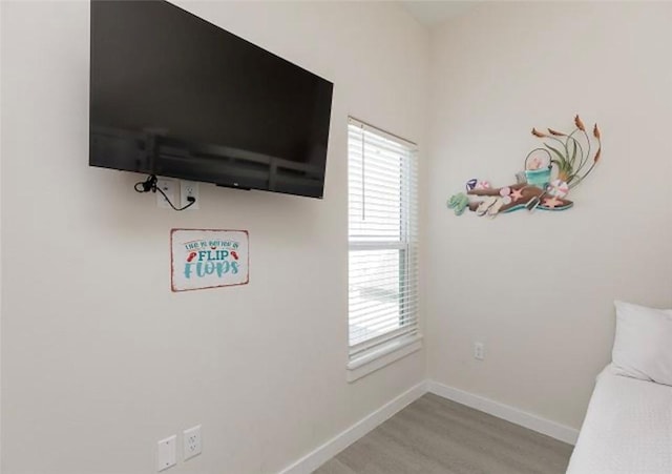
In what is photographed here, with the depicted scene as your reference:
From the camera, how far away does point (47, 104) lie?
109 cm

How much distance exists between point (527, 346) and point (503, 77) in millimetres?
1852

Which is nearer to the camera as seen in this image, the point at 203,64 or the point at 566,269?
the point at 203,64

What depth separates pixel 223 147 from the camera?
131cm

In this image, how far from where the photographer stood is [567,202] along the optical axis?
2.11m

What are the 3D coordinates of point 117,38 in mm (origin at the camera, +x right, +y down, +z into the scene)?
(-660, -598, 1037)

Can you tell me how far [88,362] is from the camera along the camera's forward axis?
117cm

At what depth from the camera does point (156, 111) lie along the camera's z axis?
44.6 inches

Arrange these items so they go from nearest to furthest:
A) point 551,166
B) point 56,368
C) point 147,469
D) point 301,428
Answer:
point 56,368 → point 147,469 → point 301,428 → point 551,166

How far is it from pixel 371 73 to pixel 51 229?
74.5 inches

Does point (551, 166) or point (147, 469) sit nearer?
point (147, 469)

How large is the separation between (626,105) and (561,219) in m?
0.70

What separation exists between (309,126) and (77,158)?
0.91 m

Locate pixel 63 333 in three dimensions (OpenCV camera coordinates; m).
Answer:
(-0.89, 0.31, 1.12)

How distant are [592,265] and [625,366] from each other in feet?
1.93

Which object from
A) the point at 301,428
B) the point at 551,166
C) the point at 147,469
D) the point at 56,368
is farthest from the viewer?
the point at 551,166

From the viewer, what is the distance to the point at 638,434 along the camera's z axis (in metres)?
1.17

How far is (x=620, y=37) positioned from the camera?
77.2 inches

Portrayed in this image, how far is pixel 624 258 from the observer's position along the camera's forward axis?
1.95m

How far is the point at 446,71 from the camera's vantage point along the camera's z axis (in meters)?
2.68

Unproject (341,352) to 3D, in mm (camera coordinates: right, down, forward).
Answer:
(35, 692, 2061)

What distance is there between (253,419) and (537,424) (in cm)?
184

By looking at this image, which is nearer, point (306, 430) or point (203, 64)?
point (203, 64)
